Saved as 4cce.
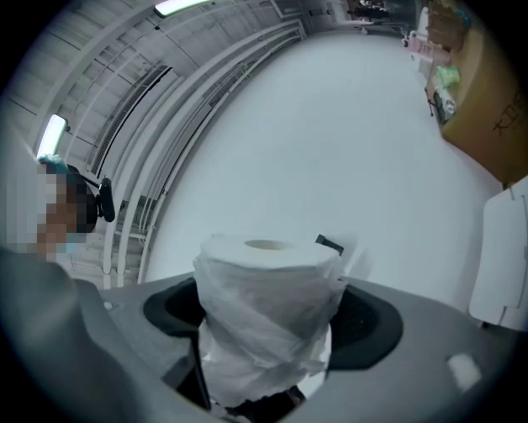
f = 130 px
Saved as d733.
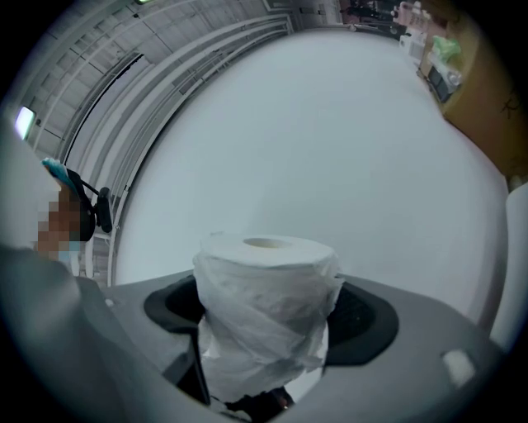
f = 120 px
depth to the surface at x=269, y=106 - 47.5 cm
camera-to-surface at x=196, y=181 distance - 50.3 cm
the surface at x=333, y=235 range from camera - 26.8 cm
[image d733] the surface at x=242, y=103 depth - 56.3 cm
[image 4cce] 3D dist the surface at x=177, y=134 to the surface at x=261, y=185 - 130.3 cm
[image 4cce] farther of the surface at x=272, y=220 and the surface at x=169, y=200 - The surface at x=169, y=200
